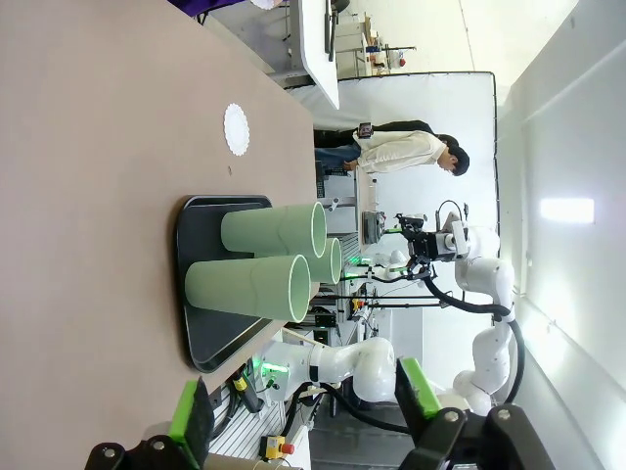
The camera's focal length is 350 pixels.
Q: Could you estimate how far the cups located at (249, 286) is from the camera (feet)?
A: Somewhere near 1.4 feet.
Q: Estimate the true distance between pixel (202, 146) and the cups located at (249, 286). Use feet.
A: Roughly 0.8 feet.
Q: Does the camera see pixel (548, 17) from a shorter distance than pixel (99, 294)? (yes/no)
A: No.
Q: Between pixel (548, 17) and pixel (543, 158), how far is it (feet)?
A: 6.1 feet or so.
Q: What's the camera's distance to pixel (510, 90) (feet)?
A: Roughly 12.0 feet.
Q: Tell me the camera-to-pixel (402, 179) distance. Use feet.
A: Depth: 10.9 feet.
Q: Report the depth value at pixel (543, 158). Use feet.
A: That's 11.0 feet.
